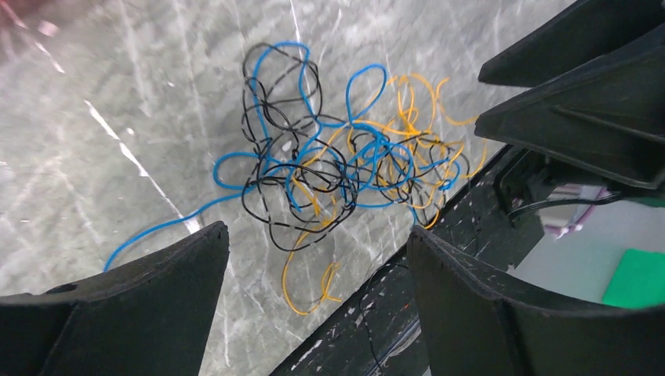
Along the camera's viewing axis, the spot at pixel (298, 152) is 10 inches out.
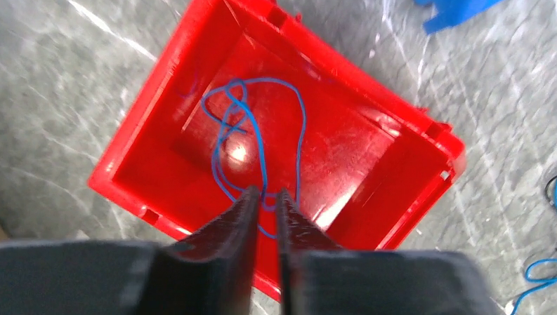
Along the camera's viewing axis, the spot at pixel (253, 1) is 5 inches out.
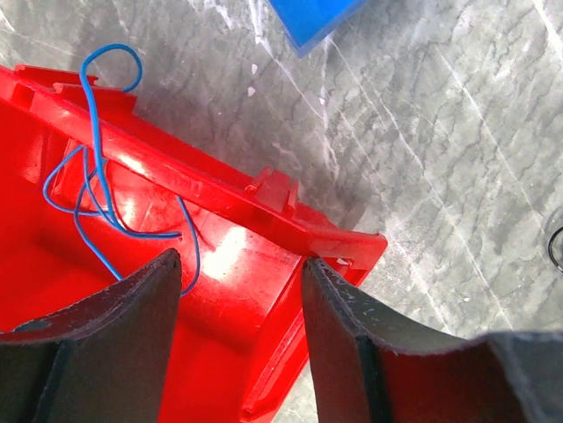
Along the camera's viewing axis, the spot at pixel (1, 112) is 6 inches out.
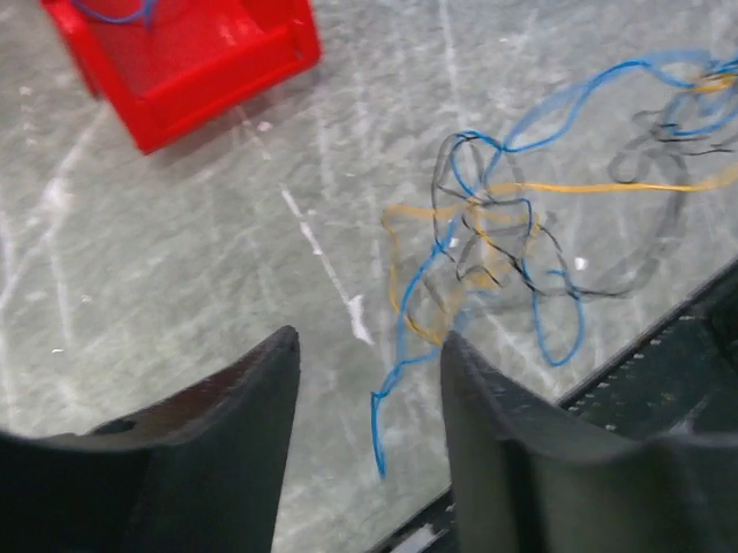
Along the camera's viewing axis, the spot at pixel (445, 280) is 13 inches out.
